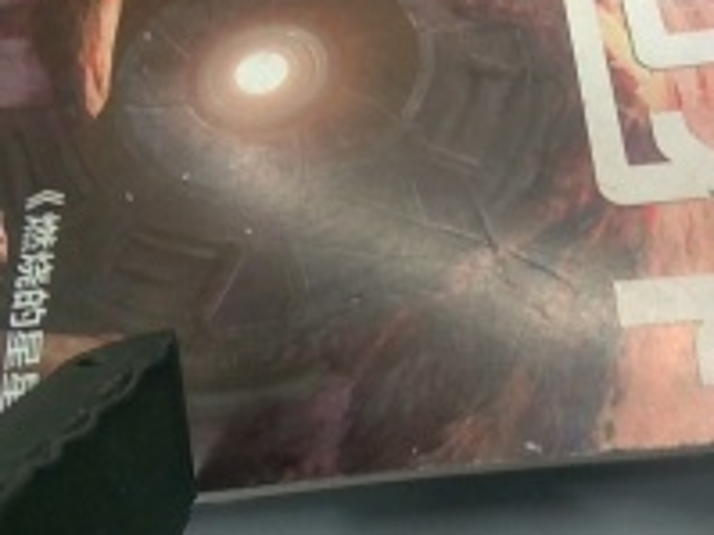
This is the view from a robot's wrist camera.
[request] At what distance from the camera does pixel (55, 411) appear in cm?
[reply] 7.2
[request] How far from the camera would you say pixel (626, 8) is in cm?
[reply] 11.1
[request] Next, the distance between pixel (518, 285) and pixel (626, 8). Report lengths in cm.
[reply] 4.7
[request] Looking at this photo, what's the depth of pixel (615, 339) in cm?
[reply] 8.8
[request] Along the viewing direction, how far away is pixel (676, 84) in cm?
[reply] 10.2
